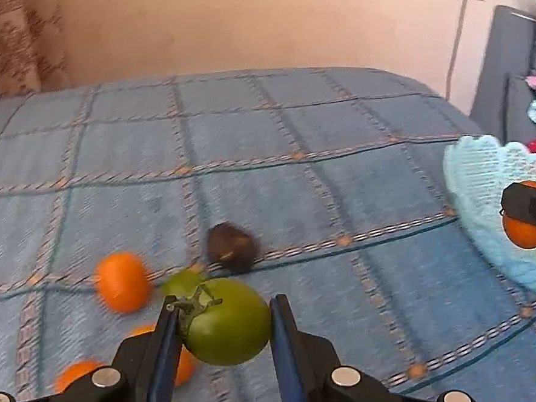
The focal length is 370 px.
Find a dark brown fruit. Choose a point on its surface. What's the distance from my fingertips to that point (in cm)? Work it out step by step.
Where the fingertips would meet: at (225, 308), depth ≈ 13.1 cm
Dark brown fruit: at (231, 246), depth ≈ 27.0 cm
Ahead = object depth - fingertip depth = 27.0 - 13.1 = 13.9 cm
Right of the fingertips ≈ 0.5 cm
Down from the fingertips ≈ -0.9 cm
Straight-line distance = √(ahead² + right² + down²) = √(13.9² + 0.5² + (-0.9)²) = 13.9 cm
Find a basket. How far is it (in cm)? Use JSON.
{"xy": [481, 175], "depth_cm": 32.6}
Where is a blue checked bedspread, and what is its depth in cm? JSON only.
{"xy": [291, 151], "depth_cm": 40.5}
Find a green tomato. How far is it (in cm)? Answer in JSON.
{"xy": [230, 325], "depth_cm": 10.4}
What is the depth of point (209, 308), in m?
0.10
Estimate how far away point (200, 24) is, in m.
1.11
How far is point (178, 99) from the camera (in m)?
0.51
